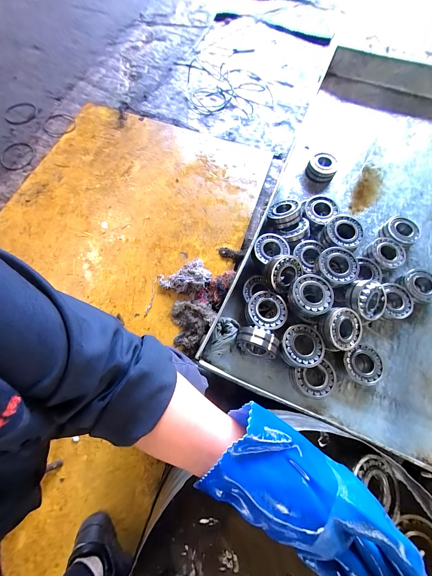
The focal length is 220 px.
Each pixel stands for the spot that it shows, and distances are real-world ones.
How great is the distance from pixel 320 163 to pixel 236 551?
1077 millimetres

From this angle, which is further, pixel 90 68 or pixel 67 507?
pixel 90 68

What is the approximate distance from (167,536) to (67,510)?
47.4 centimetres

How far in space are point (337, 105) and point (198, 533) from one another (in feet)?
4.50

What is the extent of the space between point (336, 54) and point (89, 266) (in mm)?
1217

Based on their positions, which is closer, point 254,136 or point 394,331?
point 394,331

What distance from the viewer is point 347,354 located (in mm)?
626

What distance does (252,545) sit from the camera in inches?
15.21

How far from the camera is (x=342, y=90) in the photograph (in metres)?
0.88

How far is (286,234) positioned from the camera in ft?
2.34

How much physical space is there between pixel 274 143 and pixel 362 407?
1.17 metres

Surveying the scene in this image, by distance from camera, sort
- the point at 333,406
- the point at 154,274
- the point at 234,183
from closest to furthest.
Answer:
the point at 333,406 < the point at 154,274 < the point at 234,183

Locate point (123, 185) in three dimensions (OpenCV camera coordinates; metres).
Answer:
(-0.449, -0.500, 1.071)

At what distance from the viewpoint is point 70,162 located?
1.11m

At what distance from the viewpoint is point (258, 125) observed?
3.704ft

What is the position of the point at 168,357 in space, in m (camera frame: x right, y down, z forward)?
(-0.059, 0.086, 0.273)

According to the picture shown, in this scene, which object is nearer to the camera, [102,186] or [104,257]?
[104,257]

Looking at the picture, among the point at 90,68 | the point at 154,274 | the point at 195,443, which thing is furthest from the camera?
the point at 90,68

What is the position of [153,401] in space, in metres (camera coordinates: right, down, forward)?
(-0.066, 0.121, 0.235)

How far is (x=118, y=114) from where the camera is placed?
133.6 cm

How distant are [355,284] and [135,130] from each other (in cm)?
143.4

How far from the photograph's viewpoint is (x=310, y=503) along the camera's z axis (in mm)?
201

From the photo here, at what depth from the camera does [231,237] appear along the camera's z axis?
36.40 inches
